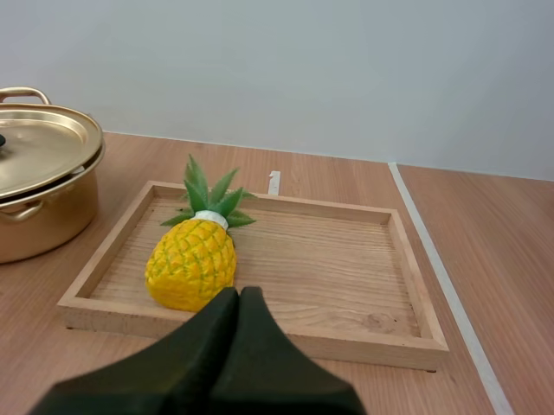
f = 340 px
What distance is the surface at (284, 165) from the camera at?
Around 44.7 centimeters.
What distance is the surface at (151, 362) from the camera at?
Around 6.3 centimeters.
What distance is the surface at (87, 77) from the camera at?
Around 43.3 centimeters.
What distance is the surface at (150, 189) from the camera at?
Around 33.5 centimeters.
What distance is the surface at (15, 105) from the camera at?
Around 33.0 centimeters.
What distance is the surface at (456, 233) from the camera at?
Around 36.1 centimeters.
